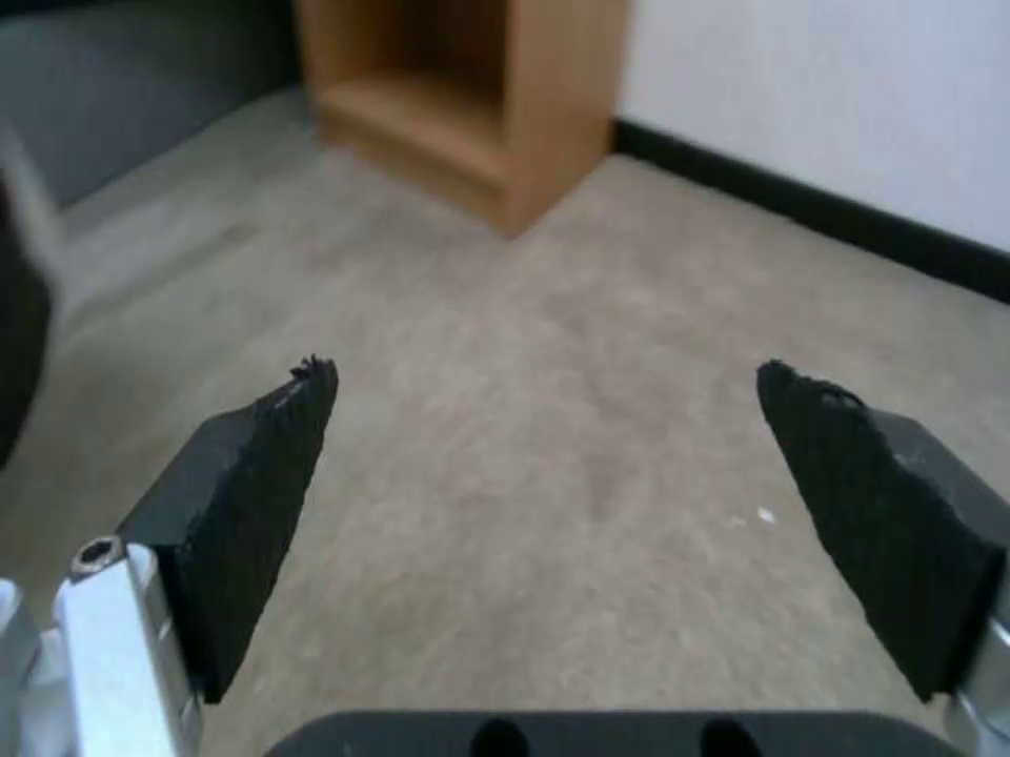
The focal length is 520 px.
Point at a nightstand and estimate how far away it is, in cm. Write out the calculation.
Location: (475, 94)
Opposite edges: (318, 118), (612, 118)
Apparent size = 612 - 318 = 294 px
Real size ~ 49.1 cm
Depth = focal length * real size / apparent size = 520 * 49.1 / 294 = 86.8 cm
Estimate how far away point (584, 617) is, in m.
0.386
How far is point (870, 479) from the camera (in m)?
0.088
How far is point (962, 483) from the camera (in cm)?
7.9
